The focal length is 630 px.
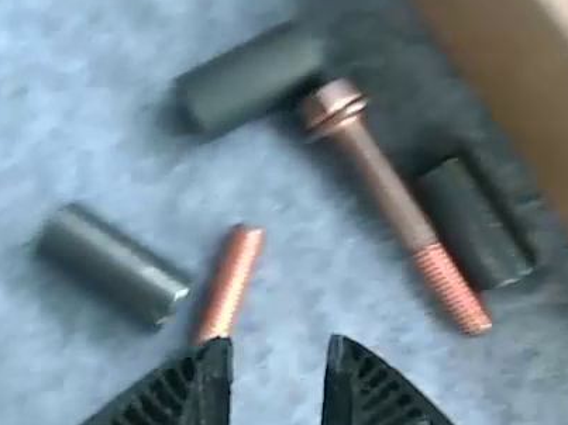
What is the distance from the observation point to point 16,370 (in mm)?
155

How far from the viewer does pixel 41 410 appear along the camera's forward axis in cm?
15.5

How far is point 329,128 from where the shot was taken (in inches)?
6.16

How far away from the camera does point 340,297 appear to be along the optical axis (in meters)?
0.167

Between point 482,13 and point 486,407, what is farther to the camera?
point 486,407

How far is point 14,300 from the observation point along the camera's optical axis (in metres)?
0.157

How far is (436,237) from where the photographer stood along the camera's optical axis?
0.537 feet

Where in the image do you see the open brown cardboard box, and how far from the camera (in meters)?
(520,80), 0.152 meters

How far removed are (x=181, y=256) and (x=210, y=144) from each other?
3.0 centimetres

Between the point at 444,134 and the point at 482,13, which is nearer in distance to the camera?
the point at 482,13

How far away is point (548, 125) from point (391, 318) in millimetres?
62

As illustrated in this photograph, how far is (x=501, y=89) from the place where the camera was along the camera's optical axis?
0.162m

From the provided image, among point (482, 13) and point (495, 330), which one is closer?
point (482, 13)

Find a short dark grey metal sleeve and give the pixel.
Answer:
(113, 265)

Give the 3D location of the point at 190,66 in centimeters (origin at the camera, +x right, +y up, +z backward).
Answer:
(-2.4, 3.8, -16.8)

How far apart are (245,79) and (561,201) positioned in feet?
0.292

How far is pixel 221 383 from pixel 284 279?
56mm

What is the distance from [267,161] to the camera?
0.168 meters

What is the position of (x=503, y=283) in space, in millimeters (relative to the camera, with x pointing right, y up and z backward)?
(55, -18, -158)

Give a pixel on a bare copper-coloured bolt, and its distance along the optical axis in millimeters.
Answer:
[227, 280], 157 millimeters
